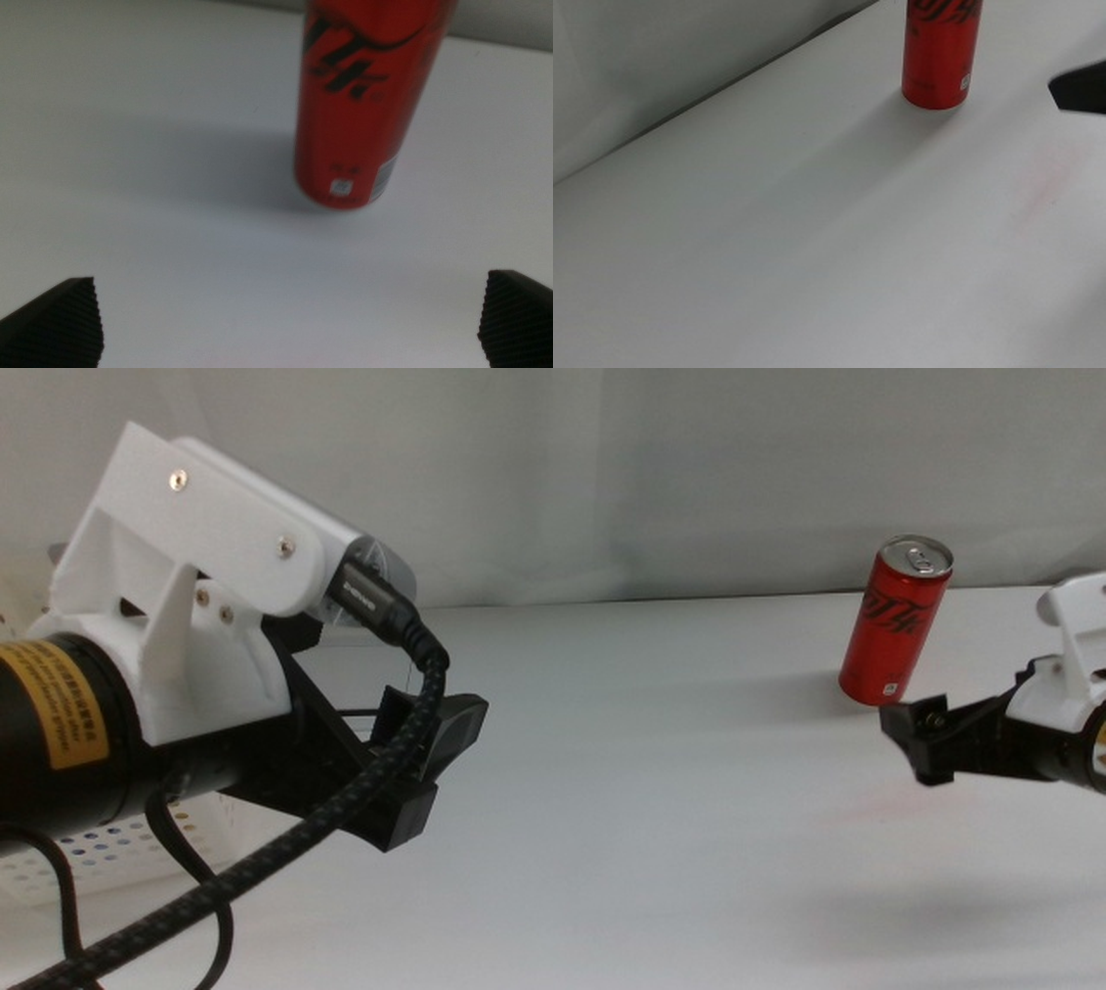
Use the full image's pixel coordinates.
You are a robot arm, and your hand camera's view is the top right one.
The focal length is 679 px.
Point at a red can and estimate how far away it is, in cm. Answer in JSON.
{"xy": [949, 12], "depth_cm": 47.6}
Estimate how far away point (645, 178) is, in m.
0.52
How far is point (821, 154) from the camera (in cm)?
50.8
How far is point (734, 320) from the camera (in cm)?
43.4
